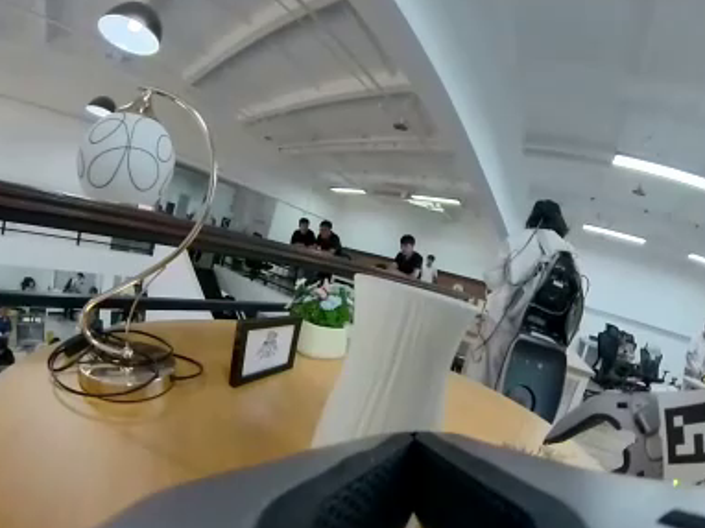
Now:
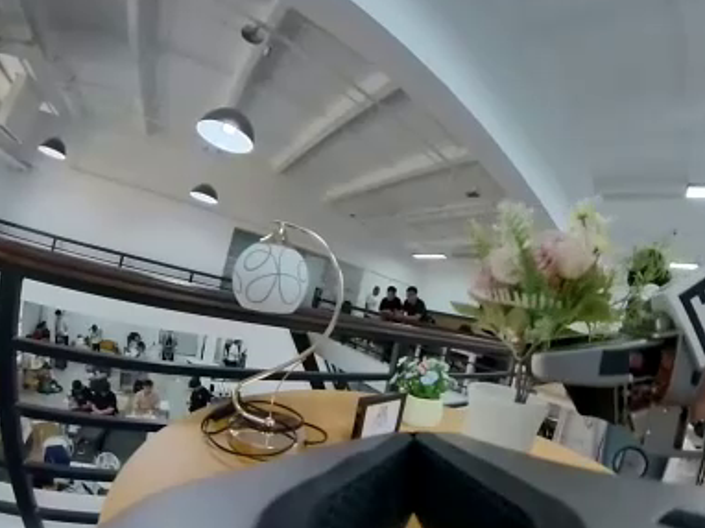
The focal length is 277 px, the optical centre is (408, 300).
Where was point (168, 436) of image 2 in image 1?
[11, 378]
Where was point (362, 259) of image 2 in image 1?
[275, 188]
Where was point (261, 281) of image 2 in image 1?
[105, 156]
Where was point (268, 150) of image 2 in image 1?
[181, 59]
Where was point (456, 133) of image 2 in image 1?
[395, 57]
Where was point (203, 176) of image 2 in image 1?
[105, 88]
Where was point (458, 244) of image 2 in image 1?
[380, 180]
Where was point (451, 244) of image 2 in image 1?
[372, 179]
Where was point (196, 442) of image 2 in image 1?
[43, 383]
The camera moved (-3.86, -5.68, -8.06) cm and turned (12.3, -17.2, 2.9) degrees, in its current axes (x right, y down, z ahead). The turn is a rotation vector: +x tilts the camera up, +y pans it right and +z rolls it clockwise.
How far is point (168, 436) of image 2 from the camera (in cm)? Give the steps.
Match in image 1: (11, 378)
Lens distortion: too large to triangulate
Estimated depth: about 34.1 cm
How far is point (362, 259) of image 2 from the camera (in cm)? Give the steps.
Match in image 1: (275, 188)
Lens distortion: too large to triangulate
Estimated depth: about 669.1 cm
